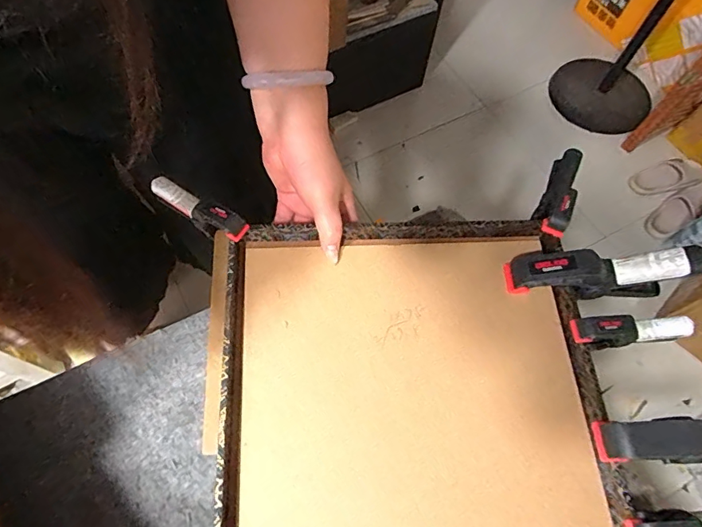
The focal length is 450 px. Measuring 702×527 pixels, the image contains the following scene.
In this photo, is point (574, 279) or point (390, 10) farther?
point (390, 10)

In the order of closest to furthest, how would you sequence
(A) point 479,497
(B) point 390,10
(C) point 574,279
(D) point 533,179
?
(A) point 479,497, (C) point 574,279, (B) point 390,10, (D) point 533,179

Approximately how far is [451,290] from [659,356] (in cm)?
118.5

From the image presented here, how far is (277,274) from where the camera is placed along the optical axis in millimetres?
433

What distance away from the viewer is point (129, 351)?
0.447 m

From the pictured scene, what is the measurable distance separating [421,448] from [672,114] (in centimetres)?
168.3

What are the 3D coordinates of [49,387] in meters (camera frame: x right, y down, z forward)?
(-0.295, 0.121, 0.426)

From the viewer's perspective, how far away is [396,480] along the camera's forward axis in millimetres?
371

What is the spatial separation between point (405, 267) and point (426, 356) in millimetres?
88

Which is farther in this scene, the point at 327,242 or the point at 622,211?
the point at 622,211

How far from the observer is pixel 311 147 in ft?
1.371

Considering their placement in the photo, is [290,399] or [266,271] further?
[266,271]

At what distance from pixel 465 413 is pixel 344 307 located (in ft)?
0.457

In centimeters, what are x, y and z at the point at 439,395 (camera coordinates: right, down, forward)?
(7.6, 11.5, 40.0)

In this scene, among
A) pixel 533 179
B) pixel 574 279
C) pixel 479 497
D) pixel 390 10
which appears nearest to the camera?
pixel 479 497

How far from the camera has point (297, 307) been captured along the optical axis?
16.52 inches

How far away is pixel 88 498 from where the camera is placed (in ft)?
1.294

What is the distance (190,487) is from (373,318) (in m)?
0.225

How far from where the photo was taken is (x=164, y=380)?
0.440 meters

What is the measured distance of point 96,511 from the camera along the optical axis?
390mm

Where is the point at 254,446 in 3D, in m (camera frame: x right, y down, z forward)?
(-0.081, 0.151, 0.371)

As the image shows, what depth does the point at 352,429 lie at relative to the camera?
0.384 metres

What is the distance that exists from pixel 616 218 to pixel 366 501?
1460 mm
